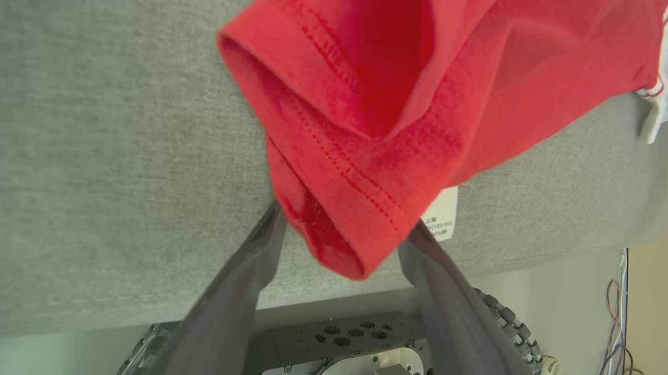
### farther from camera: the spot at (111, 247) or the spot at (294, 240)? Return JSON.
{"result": "spot at (294, 240)"}

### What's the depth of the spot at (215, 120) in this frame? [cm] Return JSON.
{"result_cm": 7.3}

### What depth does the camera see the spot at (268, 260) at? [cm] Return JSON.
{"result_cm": 7.9}

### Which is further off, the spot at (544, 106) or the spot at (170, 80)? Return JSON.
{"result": "spot at (544, 106)"}

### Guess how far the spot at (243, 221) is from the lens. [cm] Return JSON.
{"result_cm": 8.9}

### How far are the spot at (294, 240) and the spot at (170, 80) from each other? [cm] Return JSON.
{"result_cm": 6.5}

